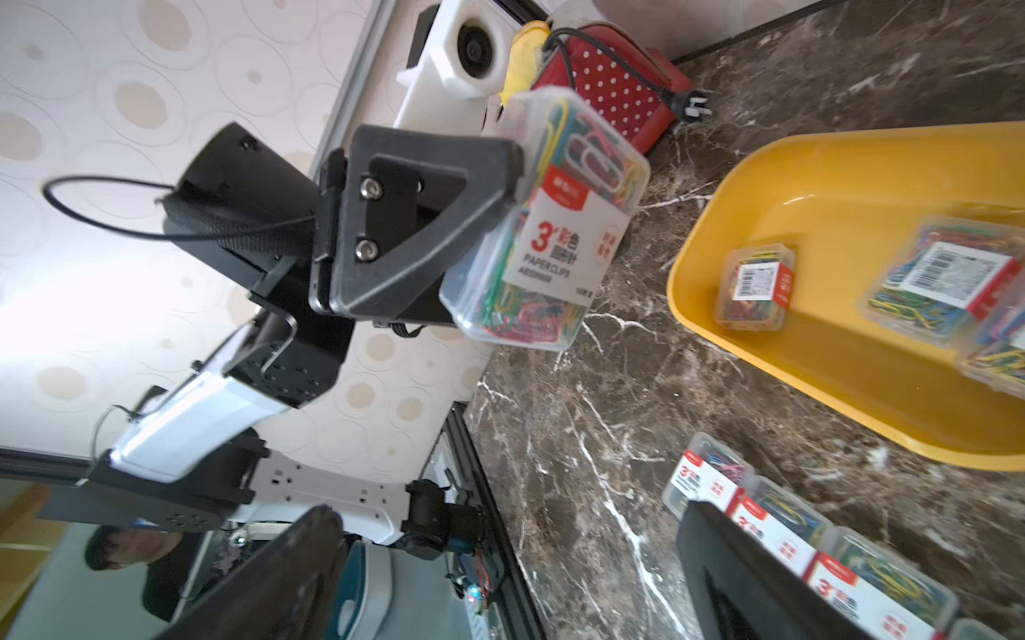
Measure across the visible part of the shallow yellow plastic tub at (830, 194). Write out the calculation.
Physical size ≈ 18.7 cm
Edge pixels: (846, 133), (846, 414)
Size in pixels = 414 - 133 = 281 px
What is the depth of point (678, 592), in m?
0.309
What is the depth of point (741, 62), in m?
0.446
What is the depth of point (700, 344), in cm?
36.8
